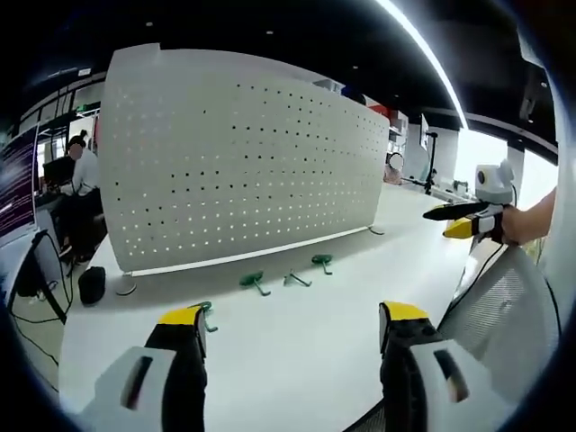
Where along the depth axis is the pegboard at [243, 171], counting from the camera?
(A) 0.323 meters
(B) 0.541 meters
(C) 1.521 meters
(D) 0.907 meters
A
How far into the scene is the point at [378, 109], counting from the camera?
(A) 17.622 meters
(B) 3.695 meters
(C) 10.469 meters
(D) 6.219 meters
B
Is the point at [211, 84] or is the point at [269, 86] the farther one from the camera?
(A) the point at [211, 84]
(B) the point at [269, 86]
B
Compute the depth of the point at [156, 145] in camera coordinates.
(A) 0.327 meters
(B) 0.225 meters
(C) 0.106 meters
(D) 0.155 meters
B
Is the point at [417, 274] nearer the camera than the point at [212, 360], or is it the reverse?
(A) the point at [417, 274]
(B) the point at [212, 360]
B
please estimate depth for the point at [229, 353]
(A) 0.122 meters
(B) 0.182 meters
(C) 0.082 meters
B
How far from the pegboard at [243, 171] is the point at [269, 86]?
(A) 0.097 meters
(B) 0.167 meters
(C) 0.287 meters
B
